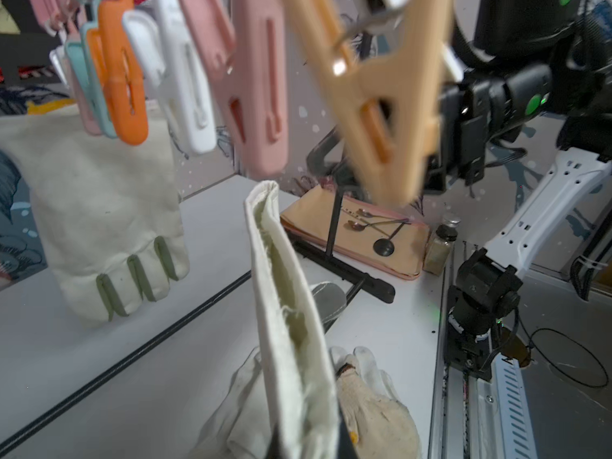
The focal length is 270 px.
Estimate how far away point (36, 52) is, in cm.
34.5
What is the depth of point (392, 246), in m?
0.691
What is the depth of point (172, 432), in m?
0.338
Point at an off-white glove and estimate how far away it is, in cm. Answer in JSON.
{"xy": [105, 196], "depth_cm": 26.9}
